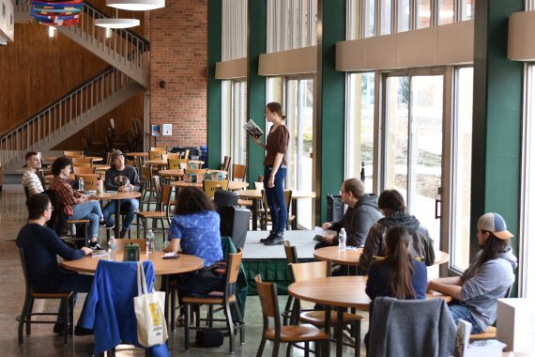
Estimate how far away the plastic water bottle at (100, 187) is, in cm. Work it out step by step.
Edge pixels: (99, 177), (99, 195)
Physical size: about 22.7 cm
Apparent size = 195 - 177 = 18 px
Focal length: about 890 px
Distance from the camera = focal length * physical size / apparent size = 890 * 22.7 / 18 = 1122.4 cm
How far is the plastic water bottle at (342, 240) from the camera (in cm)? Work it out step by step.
Edge pixels: (342, 228), (342, 250)
Physical size: about 18.1 cm
Apparent size = 250 - 228 = 22 px
Distance from the camera = focal length * physical size / apparent size = 890 * 18.1 / 22 = 732.2 cm
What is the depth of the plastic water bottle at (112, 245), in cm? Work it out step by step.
Edge pixels: (112, 235), (113, 259)
Physical size: about 18.9 cm
Apparent size = sqrt((113 - 112)^2 + (259 - 235)^2) = 24 px
Distance from the camera = focal length * physical size / apparent size = 890 * 18.9 / 24 = 700.9 cm
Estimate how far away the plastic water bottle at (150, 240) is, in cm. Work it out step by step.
Edge pixels: (149, 229), (149, 253)
Physical size: about 19.9 cm
Apparent size = 253 - 229 = 24 px
Distance from the camera = focal length * physical size / apparent size = 890 * 19.9 / 24 = 738.0 cm
